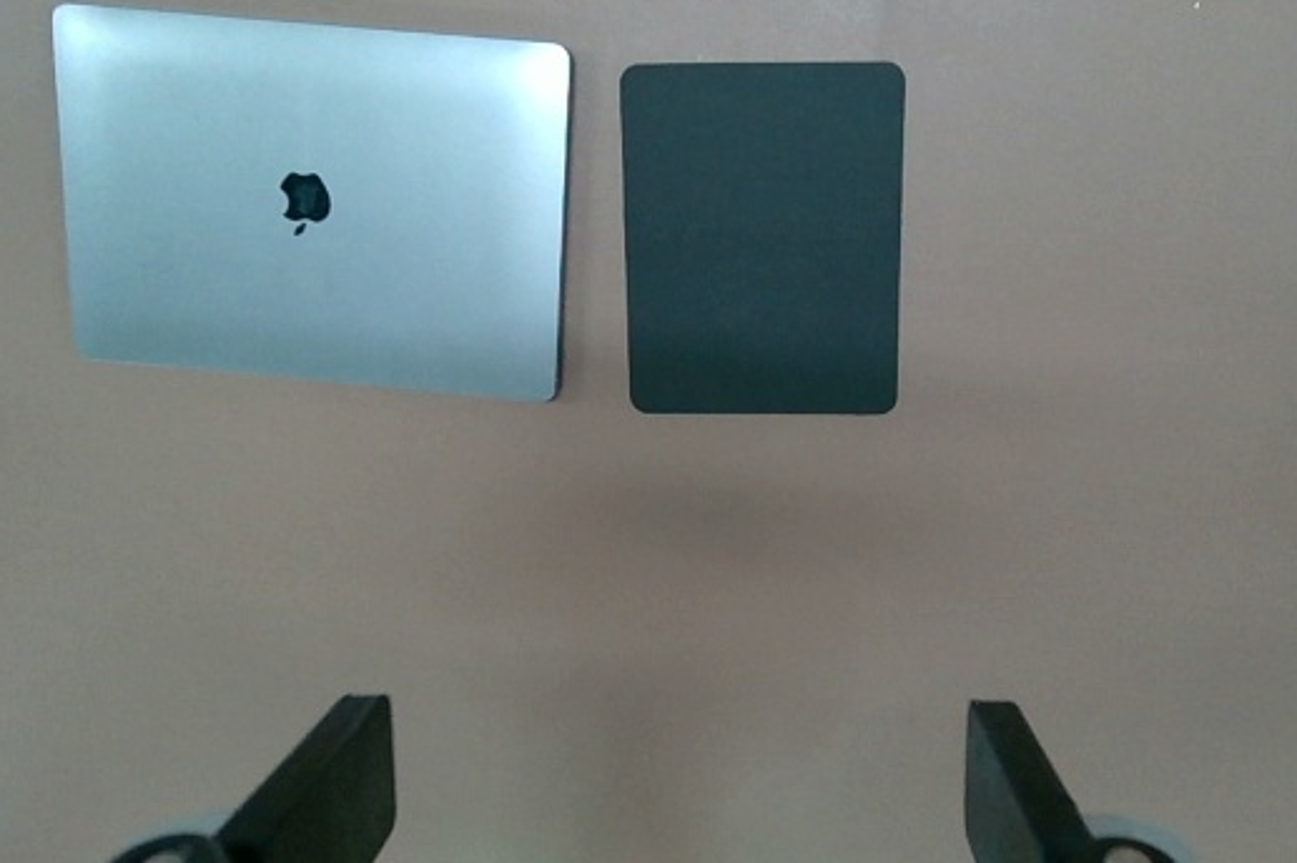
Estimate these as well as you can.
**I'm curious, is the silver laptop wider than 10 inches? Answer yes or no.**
No

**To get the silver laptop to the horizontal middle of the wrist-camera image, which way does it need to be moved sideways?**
Right

